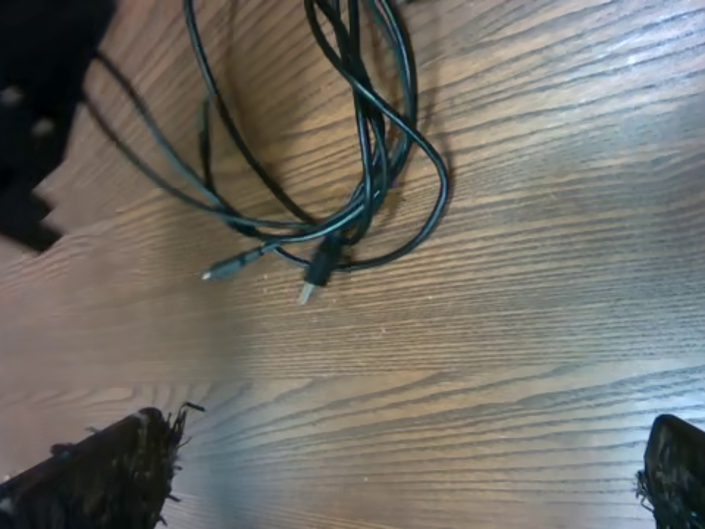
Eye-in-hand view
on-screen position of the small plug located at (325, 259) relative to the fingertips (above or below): above
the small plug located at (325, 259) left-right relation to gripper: left
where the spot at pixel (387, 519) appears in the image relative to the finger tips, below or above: below
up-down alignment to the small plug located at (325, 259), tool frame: 1.9 inches down
